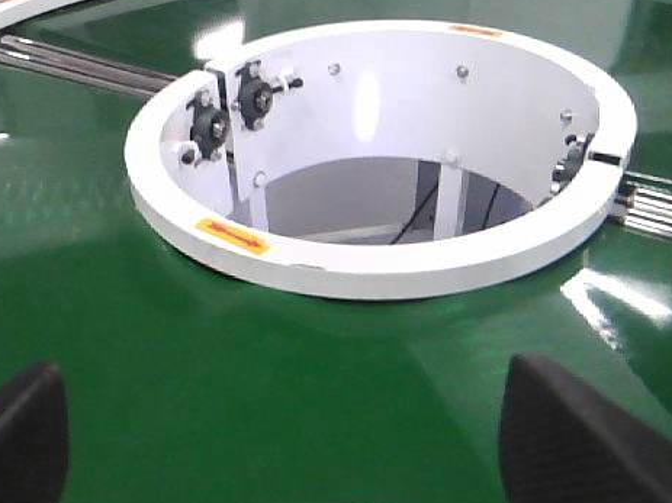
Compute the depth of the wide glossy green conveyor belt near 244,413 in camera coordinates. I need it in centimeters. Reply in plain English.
The camera is separated from the wide glossy green conveyor belt near 244,413 by 55.1 centimetres.
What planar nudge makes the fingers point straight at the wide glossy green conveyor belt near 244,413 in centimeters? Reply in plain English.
The gripper is lined up with the wide glossy green conveyor belt near 244,413 once it moves 2.7 centimetres to the left and 26.5 centimetres down.
